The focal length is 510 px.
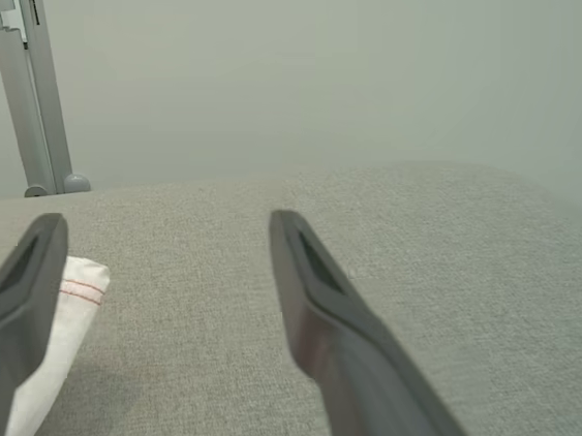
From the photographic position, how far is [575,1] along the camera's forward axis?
0.801m

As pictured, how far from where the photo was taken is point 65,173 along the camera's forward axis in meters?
0.715

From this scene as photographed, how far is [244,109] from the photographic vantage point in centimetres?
74.6

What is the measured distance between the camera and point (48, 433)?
218 mm

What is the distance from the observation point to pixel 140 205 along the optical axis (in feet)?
1.349

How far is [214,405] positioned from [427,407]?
19.0 centimetres

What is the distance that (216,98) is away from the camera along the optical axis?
72.6cm

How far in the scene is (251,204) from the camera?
421 millimetres

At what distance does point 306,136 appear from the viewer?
794 mm

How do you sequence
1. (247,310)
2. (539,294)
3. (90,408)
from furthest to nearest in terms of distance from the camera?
(539,294)
(247,310)
(90,408)

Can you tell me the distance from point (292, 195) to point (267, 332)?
168 millimetres

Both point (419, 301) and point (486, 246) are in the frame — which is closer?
point (419, 301)

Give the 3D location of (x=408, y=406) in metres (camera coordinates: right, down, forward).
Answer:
(0.014, 0.024, 0.073)

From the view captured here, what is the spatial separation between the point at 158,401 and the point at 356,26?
0.619 meters

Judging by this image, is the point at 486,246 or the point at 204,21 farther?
the point at 204,21

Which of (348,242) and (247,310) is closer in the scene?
(247,310)

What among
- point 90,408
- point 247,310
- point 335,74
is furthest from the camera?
point 335,74

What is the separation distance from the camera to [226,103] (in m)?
0.733

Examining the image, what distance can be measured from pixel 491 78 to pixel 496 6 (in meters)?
0.102

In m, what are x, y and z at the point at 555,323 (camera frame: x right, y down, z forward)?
(0.139, 0.056, 0.324)

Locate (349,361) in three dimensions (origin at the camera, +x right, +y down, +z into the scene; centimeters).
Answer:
(0.8, 2.1, 8.0)

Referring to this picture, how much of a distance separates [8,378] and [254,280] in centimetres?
25.7

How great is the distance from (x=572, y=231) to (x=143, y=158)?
20.81 inches
